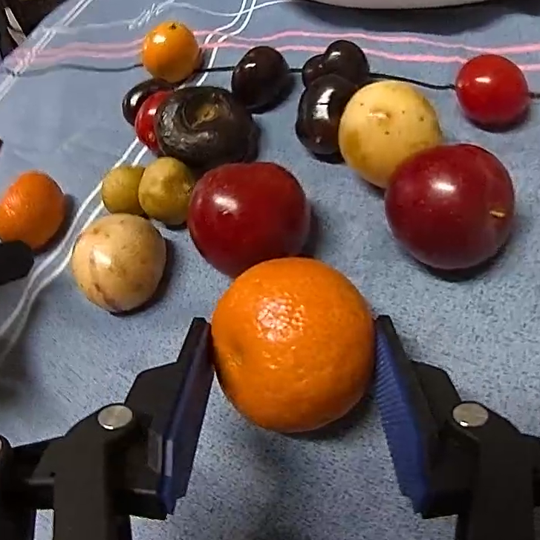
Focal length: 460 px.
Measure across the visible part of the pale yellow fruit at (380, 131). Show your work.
Actual size ≈ 3.5 cm
Endpoints: (345, 160), (425, 96)
Size in the image = √((425 - 345)² + (160 - 96)²) = 102 px
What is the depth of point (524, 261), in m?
0.129
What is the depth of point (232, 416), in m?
0.131
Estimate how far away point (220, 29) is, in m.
0.301
